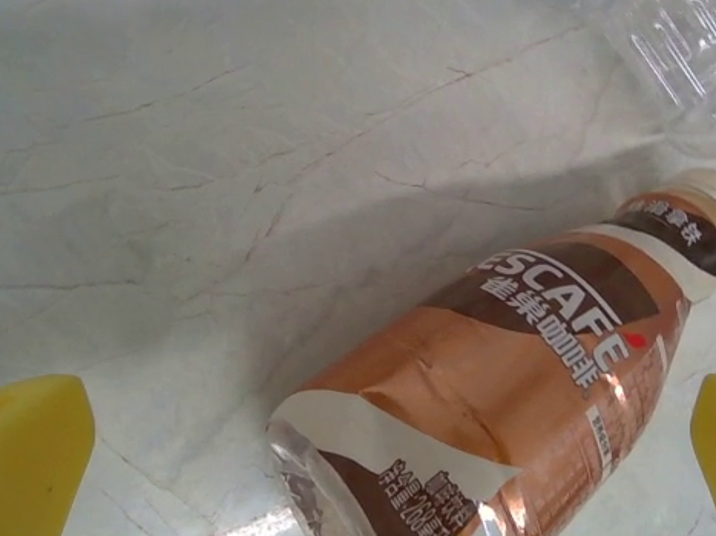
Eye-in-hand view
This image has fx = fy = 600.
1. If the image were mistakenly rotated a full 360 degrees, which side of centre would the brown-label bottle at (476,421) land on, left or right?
right
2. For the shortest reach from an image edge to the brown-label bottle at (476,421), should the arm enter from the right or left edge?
right
